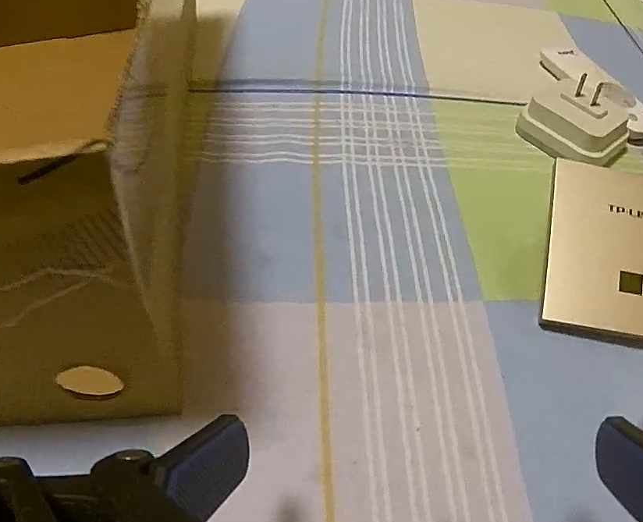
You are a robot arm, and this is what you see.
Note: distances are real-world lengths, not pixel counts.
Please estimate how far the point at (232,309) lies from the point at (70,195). Approximately 13.3 cm
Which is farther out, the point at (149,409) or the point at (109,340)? The point at (149,409)
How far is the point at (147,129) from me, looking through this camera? Approximately 17.8 cm
